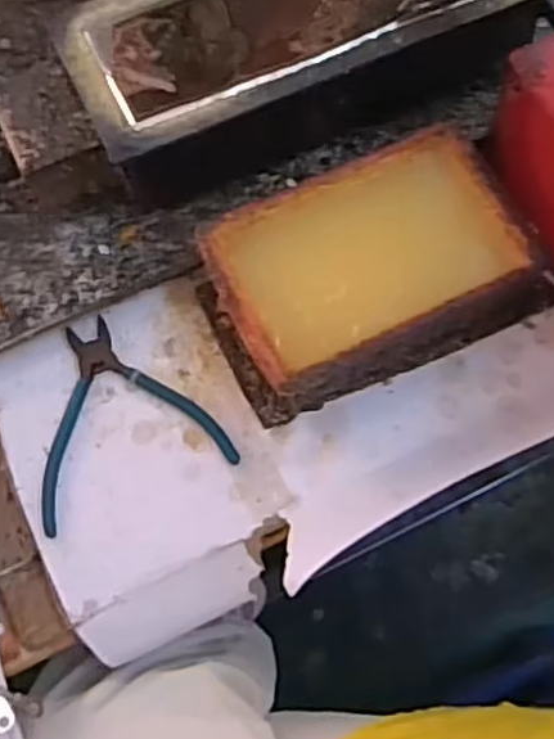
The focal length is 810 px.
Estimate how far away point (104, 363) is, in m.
0.541
